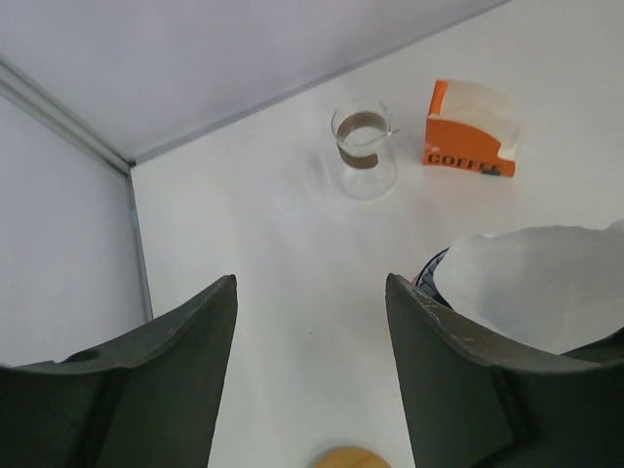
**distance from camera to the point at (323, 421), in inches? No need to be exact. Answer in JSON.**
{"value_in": 19}

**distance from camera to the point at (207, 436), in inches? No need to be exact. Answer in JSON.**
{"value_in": 4}

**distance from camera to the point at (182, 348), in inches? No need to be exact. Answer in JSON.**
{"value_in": 3}

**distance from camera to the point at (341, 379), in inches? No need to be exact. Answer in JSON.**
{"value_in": 19}

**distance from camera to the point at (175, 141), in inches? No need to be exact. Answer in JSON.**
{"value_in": 27}

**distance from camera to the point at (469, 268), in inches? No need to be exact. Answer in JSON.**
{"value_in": 8}

